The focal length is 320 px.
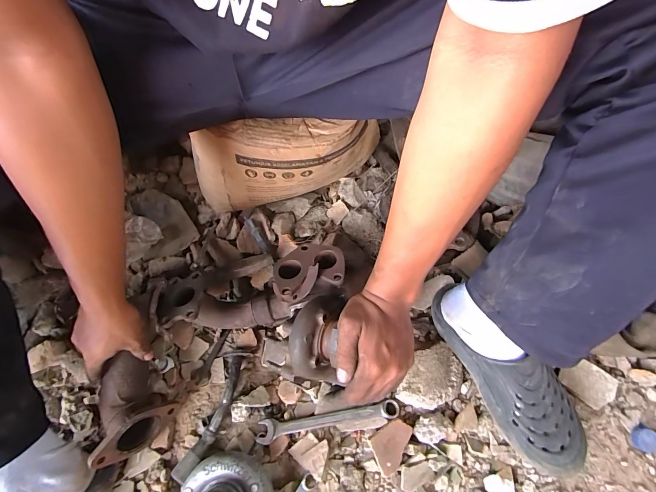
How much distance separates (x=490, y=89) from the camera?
0.199 m

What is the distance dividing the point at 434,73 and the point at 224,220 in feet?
1.569

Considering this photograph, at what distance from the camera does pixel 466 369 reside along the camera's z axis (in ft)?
1.602

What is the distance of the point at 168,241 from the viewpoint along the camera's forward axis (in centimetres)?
62.3

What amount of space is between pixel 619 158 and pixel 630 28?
95 mm

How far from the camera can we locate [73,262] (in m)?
0.327

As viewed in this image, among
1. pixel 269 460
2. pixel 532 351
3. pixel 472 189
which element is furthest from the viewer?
pixel 269 460

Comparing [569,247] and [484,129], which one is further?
[569,247]

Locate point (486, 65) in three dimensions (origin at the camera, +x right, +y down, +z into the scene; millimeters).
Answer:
(96, -110, 196)

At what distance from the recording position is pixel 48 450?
0.402 meters

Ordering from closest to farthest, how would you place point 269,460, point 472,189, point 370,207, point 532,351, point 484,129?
point 484,129 → point 472,189 → point 532,351 → point 269,460 → point 370,207

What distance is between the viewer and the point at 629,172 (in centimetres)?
25.3

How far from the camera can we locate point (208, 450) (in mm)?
460

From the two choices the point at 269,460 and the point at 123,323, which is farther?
the point at 269,460

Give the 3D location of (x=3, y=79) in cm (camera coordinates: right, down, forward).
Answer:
(-24.1, -12.3, 23.9)

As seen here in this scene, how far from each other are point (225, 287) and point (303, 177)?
0.244 metres

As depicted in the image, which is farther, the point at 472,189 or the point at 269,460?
the point at 269,460

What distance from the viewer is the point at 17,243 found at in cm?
59.2

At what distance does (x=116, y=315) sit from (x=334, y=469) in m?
0.351

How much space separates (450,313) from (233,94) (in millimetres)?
406

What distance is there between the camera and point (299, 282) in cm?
46.8

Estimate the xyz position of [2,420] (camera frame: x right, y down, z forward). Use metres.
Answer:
(-0.355, 0.191, 0.352)

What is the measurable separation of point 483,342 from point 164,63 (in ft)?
1.606
